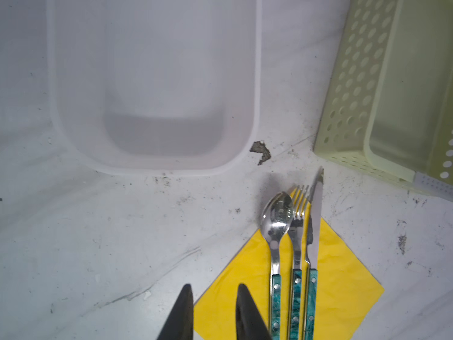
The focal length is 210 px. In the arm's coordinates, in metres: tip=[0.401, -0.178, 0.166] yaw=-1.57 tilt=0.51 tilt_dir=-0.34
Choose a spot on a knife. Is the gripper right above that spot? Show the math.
Knife: pixel (316, 194)
Spot straight below the gripper: (190, 228)
Gap right in the picture ≈ 0.163 m
Gap up in the picture ≈ 0.036 m
Picture right, in the arm's axes = (cos(yaw), sin(yaw)) = (cos(-1.57), sin(-1.57)) = (0.001, -1.000)
Picture up, in the arm's axes = (-sin(yaw), cos(yaw)) = (1.000, 0.001)
Move = gap right · picture right + gap up · picture up = 0.163 · (0.001, -1.000) + 0.036 · (1.000, 0.001) = (0.036, -0.163) m
Goal = tip + move = (0.401, -0.178) + (0.036, -0.163) = (0.437, -0.341) m
Distance to move = √(0.036² + (-0.163)²) = 0.167 m
Lined up (within 0.02 m)? 0.167 ≥ 0.02, so no
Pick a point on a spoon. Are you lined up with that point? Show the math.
Spoon: pixel (277, 213)
Spot straight below the gripper: (190, 228)
Gap right in the picture ≈ 0.097 m
Gap up in the picture ≈ 0.018 m
Picture right, in the arm's axes = (cos(yaw), sin(yaw)) = (cos(-1.57), sin(-1.57)) = (0.001, -1.000)
Picture up, in the arm's axes = (-sin(yaw), cos(yaw)) = (1.000, 0.001)
Move = gap right · picture right + gap up · picture up = 0.097 · (0.001, -1.000) + 0.018 · (1.000, 0.001) = (0.018, -0.097) m
Goal = tip + move = (0.401, -0.178) + (0.018, -0.097) = (0.419, -0.275) m
Distance to move = √(0.018² + (-0.097)²) = 0.099 m
Lined up (within 0.02 m)? 0.099 ≥ 0.02, so no
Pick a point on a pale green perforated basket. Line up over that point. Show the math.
Pale green perforated basket: pixel (417, 123)
Spot straight below the gripper: (190, 228)
Gap right in the picture ≈ 0.324 m
Gap up in the picture ≈ 0.130 m
Picture right, in the arm's axes = (cos(yaw), sin(yaw)) = (cos(-1.57), sin(-1.57)) = (0.001, -1.000)
Picture up, in the arm's axes = (-sin(yaw), cos(yaw)) = (1.000, 0.001)
Move = gap right · picture right + gap up · picture up = 0.324 · (0.001, -1.000) + 0.130 · (1.000, 0.001) = (0.130, -0.324) m
Goal = tip + move = (0.401, -0.178) + (0.130, -0.324) = (0.531, -0.502) m
Distance to move = √(0.130² + (-0.324)²) = 0.349 m
Lined up before the move (within 0.02 m)? 0.349 ≥ 0.02, so no
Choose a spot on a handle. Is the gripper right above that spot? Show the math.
Handle: pixel (312, 278)
Spot straight below the gripper: (190, 228)
Gap right in the picture ≈ 0.155 m
Gap up in the picture ≈ -0.064 m
Picture right, in the arm's axes = (cos(yaw), sin(yaw)) = (cos(-1.57), sin(-1.57)) = (0.001, -1.000)
Picture up, in the arm's axes = (-sin(yaw), cos(yaw)) = (1.000, 0.001)
Move = gap right · picture right + gap up · picture up = 0.155 · (0.001, -1.000) + (-0.064) · (1.000, 0.001) = (-0.064, -0.155) m
Goal = tip + move = (0.401, -0.178) + (-0.064, -0.155) = (0.337, -0.333) m
Distance to move = √((-0.064)² + (-0.155)²) = 0.168 m
Lined up (within 0.02 m)? 0.168 ≥ 0.02, so no
